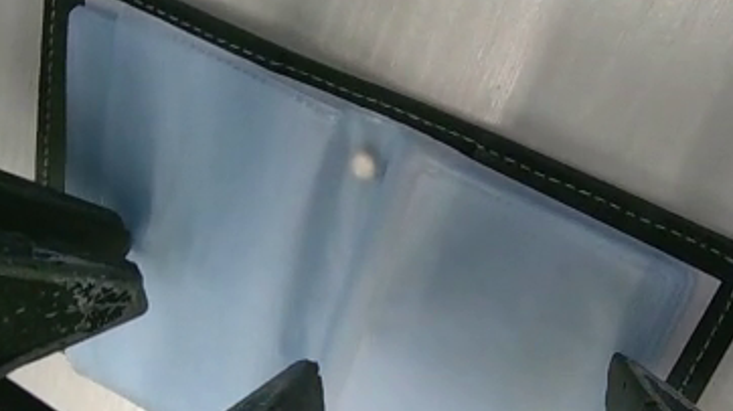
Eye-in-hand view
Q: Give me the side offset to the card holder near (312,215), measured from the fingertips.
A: 32 millimeters to the left
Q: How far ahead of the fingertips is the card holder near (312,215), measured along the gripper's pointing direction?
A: about 34 millimeters
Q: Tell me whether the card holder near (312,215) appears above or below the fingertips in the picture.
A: above
